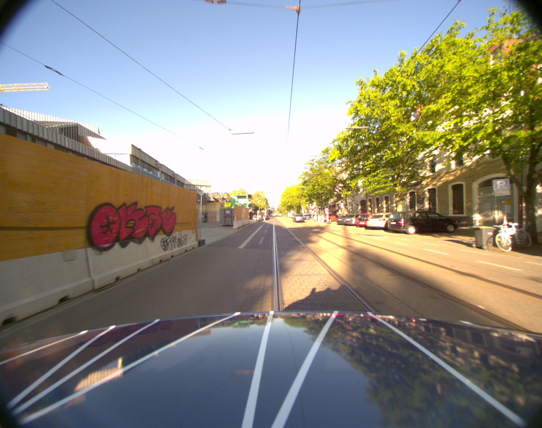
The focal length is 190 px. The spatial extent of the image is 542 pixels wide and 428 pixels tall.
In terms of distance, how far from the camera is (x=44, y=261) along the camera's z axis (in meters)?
3.60

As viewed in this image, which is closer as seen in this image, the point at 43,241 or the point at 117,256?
the point at 43,241

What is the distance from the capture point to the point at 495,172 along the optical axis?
504 inches

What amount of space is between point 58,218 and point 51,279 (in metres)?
1.19

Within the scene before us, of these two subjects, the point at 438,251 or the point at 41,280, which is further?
the point at 438,251

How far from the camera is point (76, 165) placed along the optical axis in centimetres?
411

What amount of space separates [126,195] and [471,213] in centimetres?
2135

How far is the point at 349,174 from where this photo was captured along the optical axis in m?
23.6

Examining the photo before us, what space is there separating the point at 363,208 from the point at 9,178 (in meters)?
35.0

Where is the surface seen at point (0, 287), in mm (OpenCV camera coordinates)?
(-4286, 1129, 3006)

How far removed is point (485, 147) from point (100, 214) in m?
12.6

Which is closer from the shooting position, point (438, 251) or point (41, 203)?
point (41, 203)

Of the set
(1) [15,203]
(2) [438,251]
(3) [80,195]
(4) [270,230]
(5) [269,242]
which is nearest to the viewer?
(1) [15,203]

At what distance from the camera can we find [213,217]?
1672 inches

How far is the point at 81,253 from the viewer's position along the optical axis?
4260 millimetres

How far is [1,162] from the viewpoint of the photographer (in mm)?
2986

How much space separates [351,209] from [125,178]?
37435mm

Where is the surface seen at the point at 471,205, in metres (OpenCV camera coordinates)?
(15.14, -0.79, 14.44)

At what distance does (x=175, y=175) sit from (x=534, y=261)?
69.1 metres

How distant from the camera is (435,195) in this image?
58.8ft

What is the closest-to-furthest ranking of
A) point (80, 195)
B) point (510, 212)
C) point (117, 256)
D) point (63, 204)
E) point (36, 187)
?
point (36, 187) → point (63, 204) → point (80, 195) → point (117, 256) → point (510, 212)

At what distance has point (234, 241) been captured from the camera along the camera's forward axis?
13.1m

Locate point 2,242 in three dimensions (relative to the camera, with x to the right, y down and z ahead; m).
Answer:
(-4.33, 0.43, 3.06)
